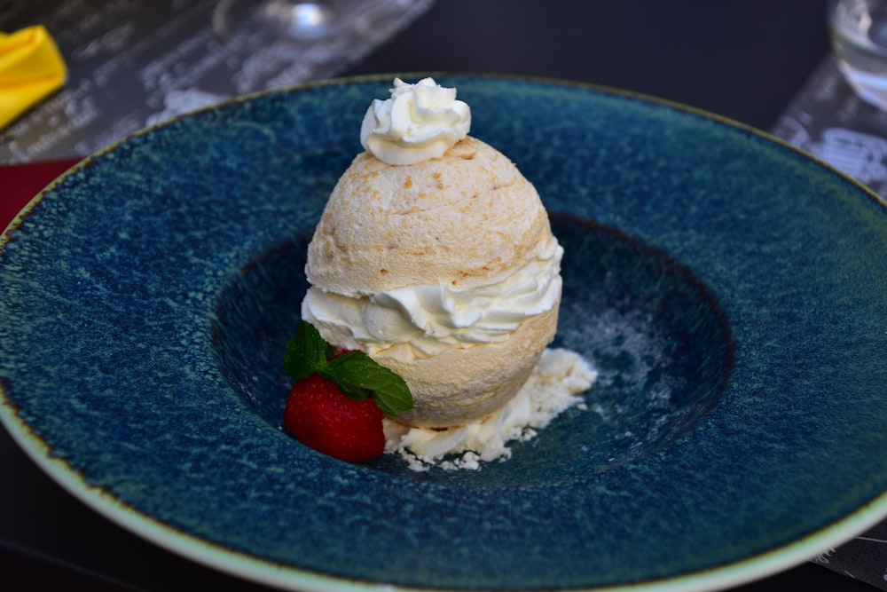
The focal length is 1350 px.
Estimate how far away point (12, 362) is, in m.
0.339
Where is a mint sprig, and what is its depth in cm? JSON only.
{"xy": [346, 371], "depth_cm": 37.6}
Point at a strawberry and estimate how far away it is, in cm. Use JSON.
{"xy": [339, 398], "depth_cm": 37.7}
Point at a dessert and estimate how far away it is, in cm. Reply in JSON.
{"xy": [443, 283], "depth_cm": 38.0}
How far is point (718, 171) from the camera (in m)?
0.461
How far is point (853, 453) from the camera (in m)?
0.337
